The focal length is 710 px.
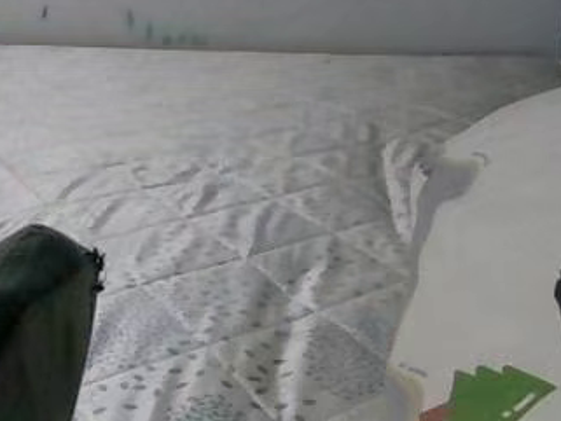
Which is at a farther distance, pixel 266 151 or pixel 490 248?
pixel 266 151

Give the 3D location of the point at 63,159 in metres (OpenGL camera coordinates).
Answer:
(-0.254, 0.059, -0.830)

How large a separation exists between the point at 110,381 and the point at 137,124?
21.99 inches

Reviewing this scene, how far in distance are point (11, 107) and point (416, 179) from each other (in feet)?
2.017

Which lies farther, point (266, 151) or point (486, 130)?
point (266, 151)

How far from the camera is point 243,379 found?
0.453 m

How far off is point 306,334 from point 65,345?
1.398ft

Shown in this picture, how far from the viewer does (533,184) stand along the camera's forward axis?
0.369 m

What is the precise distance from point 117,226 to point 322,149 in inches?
11.77

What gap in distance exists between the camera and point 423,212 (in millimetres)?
527

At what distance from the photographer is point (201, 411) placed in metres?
0.423

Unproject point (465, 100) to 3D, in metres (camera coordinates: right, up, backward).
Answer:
(0.273, 0.162, -1.053)

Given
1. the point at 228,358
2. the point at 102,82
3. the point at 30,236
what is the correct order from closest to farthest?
the point at 30,236 → the point at 228,358 → the point at 102,82

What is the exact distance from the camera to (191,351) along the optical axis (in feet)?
1.573

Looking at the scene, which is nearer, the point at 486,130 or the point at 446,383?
the point at 446,383

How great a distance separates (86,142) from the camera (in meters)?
0.891

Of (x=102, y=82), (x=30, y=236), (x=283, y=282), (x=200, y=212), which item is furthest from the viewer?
(x=102, y=82)

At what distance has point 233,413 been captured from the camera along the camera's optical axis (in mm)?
424

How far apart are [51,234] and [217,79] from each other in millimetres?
1126

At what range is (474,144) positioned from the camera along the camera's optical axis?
505 mm

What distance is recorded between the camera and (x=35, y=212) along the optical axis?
69.3cm

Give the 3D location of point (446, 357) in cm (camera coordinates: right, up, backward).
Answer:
(7.0, -6.2, -29.7)

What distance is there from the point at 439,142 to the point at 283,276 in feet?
1.284
